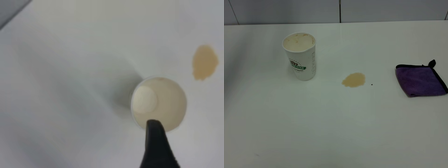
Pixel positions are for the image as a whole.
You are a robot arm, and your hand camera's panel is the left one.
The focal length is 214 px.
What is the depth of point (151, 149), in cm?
9.3
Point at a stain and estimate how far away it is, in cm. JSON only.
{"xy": [204, 62], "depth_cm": 46.9}
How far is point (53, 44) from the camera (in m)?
0.44
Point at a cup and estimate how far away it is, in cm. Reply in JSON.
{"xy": [159, 103], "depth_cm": 44.5}
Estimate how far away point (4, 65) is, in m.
0.43
